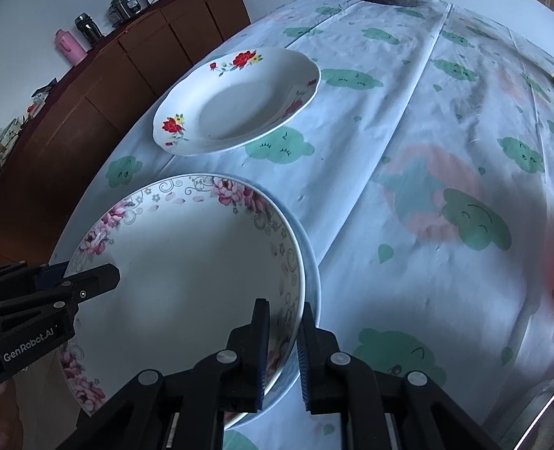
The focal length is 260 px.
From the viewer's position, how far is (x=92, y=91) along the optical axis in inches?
45.15

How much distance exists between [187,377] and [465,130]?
0.28 m

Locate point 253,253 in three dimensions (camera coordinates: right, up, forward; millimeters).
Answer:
(-14, -17, 148)

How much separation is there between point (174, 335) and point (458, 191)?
23.0cm

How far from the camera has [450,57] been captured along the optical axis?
9.16 inches

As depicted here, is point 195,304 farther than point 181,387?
Yes

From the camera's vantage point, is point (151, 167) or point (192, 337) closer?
point (192, 337)

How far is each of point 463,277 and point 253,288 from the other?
140 millimetres

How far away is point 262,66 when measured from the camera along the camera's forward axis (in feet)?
0.83

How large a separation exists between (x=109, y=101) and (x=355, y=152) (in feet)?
5.91

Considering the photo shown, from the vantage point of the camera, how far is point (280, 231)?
0.446 feet

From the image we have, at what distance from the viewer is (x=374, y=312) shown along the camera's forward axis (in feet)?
0.47

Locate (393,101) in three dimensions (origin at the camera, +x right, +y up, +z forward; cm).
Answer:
(11.3, 12.4, 21.1)

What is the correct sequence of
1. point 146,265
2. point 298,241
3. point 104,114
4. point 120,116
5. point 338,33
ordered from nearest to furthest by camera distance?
point 298,241 < point 146,265 < point 338,33 < point 104,114 < point 120,116

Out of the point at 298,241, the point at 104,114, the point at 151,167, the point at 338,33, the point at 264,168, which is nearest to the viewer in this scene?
the point at 298,241

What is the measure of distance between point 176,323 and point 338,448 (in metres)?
0.14

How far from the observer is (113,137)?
1452 mm

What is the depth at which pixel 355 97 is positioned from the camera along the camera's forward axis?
0.22 metres

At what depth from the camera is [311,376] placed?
0.07 metres

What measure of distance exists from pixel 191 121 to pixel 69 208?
5.745 ft

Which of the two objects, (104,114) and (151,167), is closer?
(151,167)

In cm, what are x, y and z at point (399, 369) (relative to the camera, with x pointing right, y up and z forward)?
(7.6, -8.7, 12.5)

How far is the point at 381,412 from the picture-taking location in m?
0.05
